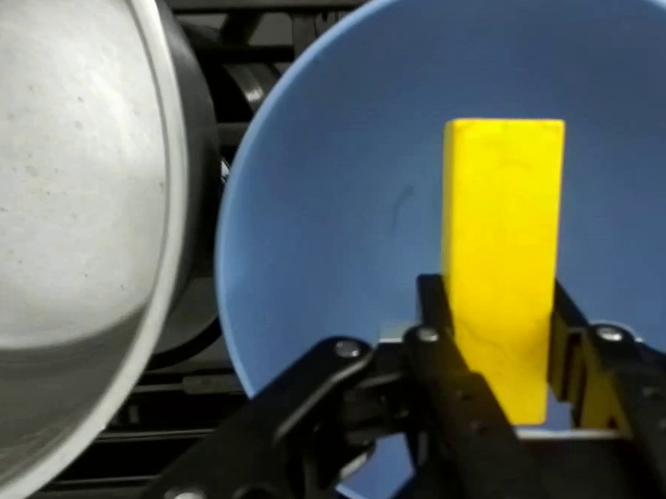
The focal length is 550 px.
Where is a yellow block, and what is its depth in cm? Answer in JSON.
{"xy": [504, 231], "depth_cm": 14.6}
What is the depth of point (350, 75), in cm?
16.5
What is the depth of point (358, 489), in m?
0.18
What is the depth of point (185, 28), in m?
0.21
